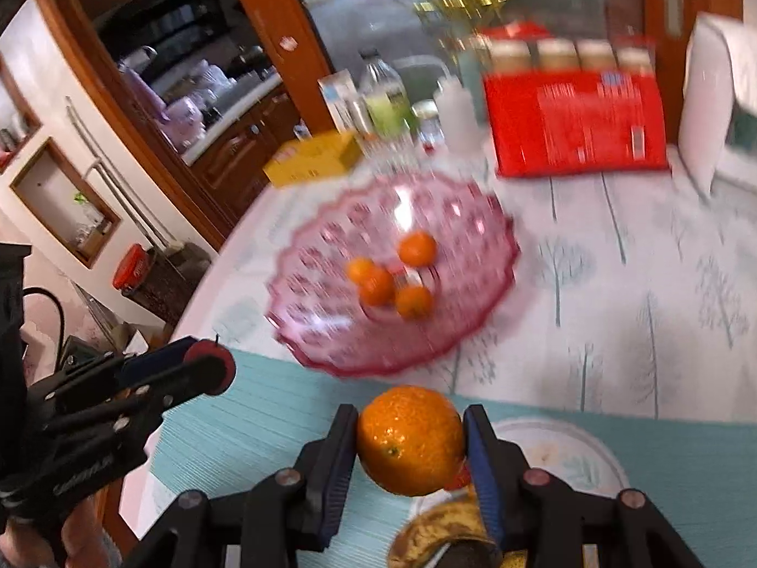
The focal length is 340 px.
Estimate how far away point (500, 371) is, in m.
0.317
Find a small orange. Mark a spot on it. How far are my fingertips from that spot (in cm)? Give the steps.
Where the fingertips would meet: pixel (413, 418), depth ~ 12.9 cm
Small orange: pixel (416, 251), depth ~ 37.4 cm
Ahead = object depth - fingertip depth = 37.4 - 12.9 = 24.5 cm
Right of the fingertips ~ 0.6 cm
Down from the fingertips ~ -12.1 cm
Straight-line distance = sqrt(ahead**2 + right**2 + down**2) = sqrt(24.5**2 + 0.6**2 + (-12.1)**2) = 27.3 cm
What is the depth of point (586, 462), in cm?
25.2
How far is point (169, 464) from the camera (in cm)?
35.7
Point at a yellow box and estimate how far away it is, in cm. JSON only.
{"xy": [331, 154], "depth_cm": 52.7}
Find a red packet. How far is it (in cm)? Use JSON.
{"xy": [553, 122], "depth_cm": 35.7}
